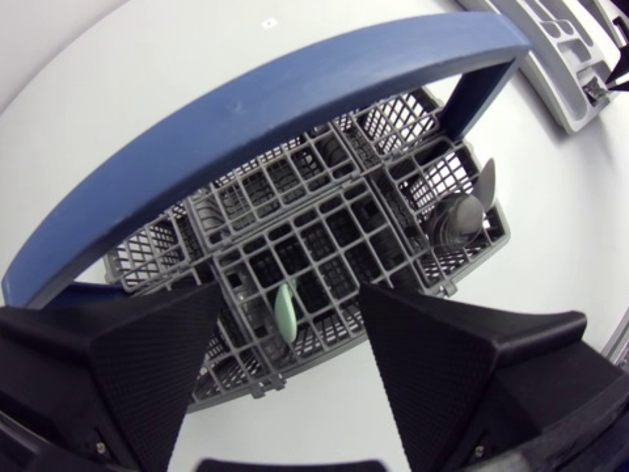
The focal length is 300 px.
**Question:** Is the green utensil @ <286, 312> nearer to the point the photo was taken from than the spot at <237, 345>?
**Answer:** yep

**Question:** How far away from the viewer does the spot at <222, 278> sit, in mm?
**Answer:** 143 mm

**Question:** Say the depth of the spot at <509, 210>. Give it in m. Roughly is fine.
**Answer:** 0.27 m

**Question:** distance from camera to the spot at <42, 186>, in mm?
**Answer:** 279 mm

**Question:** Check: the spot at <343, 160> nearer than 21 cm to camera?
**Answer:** yep

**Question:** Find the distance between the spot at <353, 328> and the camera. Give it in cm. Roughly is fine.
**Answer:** 15 cm

